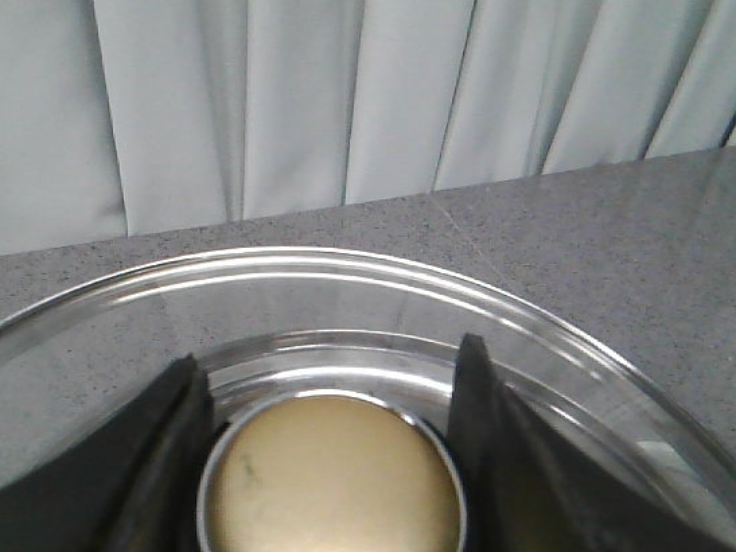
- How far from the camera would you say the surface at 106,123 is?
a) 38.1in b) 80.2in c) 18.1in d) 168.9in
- c
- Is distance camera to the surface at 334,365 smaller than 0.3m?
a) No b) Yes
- b
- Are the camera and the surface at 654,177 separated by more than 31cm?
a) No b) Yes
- b
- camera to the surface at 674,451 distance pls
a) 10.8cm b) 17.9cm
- b
